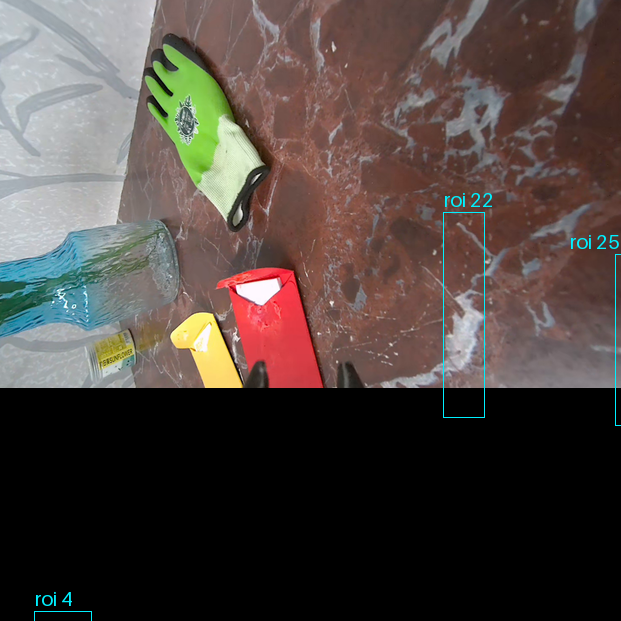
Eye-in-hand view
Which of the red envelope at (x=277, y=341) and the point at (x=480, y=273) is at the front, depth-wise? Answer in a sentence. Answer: Looking at the red envelope at (x=277, y=341) and the point at (x=480, y=273), the camera sits closer to the point at (x=480, y=273).
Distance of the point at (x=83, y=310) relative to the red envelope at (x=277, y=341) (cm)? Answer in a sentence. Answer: The Euclidean distance from the red envelope at (x=277, y=341) to the point at (x=83, y=310) measures 25.2 centimeters.
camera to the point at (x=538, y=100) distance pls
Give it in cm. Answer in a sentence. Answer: From the viewpoint of this photo, the point at (x=538, y=100) is 11.9 centimeters away.
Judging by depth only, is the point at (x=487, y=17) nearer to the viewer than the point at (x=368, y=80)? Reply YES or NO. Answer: YES.
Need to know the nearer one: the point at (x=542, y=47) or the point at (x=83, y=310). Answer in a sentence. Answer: Of the point at (x=83, y=310) and the point at (x=542, y=47), the one nearer the lens is the point at (x=542, y=47).
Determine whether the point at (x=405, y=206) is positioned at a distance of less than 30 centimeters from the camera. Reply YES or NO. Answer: YES.
